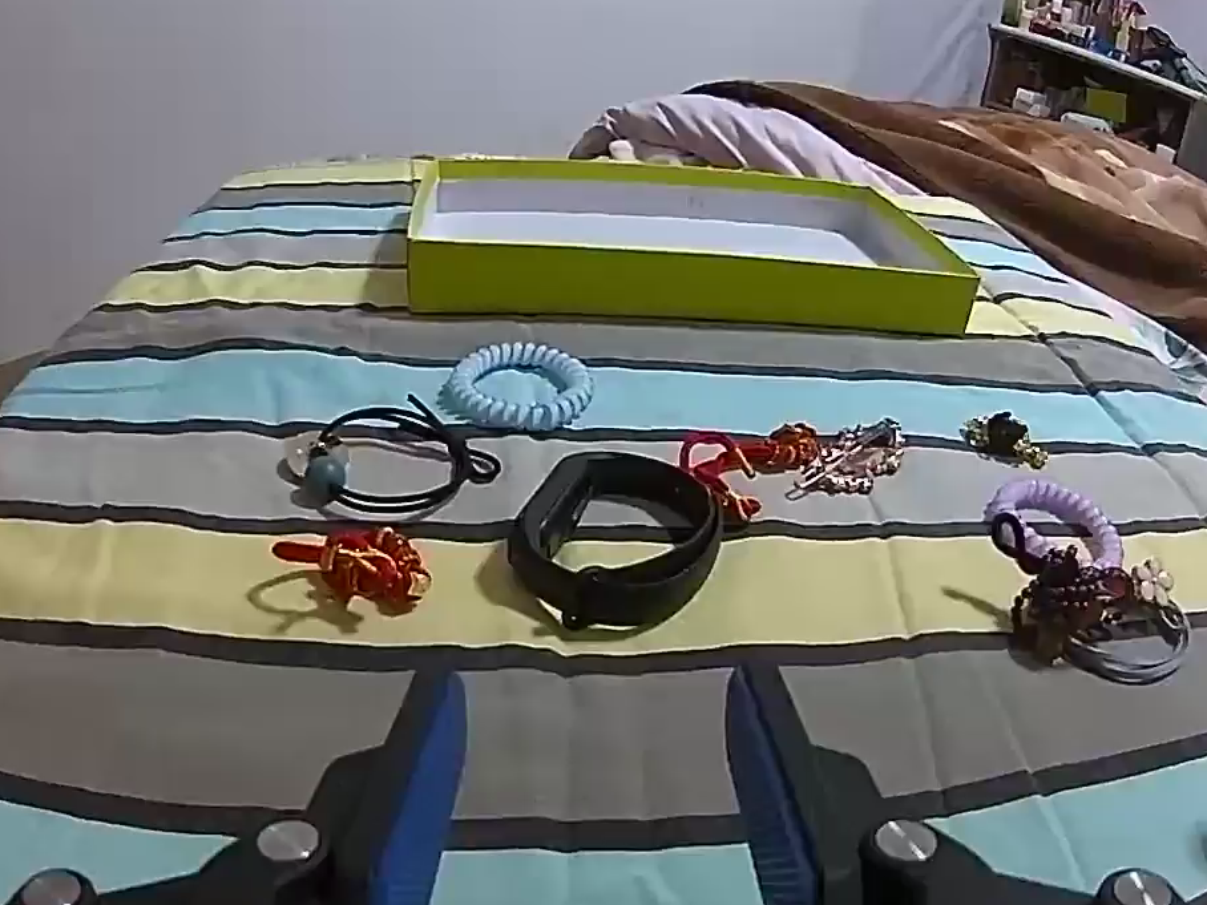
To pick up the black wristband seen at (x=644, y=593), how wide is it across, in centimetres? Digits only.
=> 5.4
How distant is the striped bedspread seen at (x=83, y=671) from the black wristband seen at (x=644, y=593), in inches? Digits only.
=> 5.9
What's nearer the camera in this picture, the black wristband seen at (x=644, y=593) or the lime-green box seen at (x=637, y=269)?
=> black wristband
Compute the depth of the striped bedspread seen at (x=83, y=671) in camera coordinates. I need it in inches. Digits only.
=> 7.0
